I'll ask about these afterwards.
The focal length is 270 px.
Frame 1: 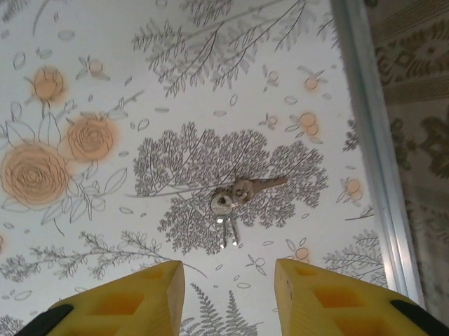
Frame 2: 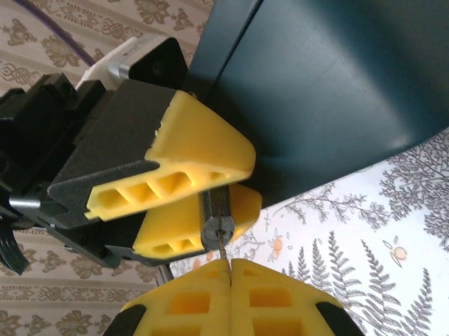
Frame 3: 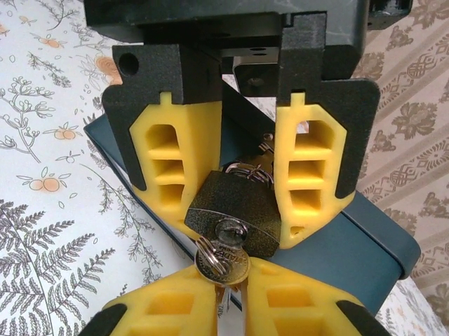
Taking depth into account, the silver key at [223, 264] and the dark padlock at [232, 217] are 1.4 centimeters apart.
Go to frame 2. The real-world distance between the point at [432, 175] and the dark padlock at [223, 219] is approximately 14.1 centimeters.
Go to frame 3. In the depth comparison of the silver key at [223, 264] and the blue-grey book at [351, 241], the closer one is the silver key.
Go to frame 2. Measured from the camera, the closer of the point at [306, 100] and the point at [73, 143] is the point at [306, 100].
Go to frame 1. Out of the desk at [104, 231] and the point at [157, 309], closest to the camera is the point at [157, 309].
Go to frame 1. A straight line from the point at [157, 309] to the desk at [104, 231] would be 13.5 centimeters long.
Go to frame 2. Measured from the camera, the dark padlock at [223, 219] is 10.3 centimeters away.
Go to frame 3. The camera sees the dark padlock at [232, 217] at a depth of 8.6 centimeters.
